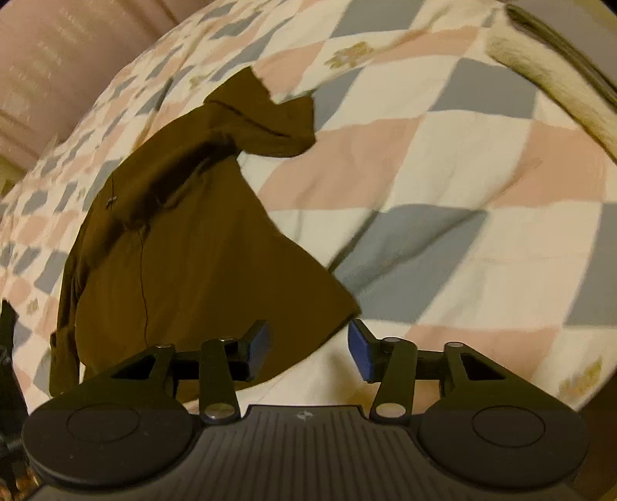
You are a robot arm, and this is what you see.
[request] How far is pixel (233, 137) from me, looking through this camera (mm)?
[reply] 352
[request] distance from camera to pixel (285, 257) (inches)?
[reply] 10.5
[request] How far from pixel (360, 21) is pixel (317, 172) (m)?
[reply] 0.329
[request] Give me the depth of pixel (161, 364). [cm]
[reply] 7.4
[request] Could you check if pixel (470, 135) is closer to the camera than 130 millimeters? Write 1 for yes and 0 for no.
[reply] 0
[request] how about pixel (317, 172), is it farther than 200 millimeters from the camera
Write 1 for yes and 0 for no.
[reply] 1
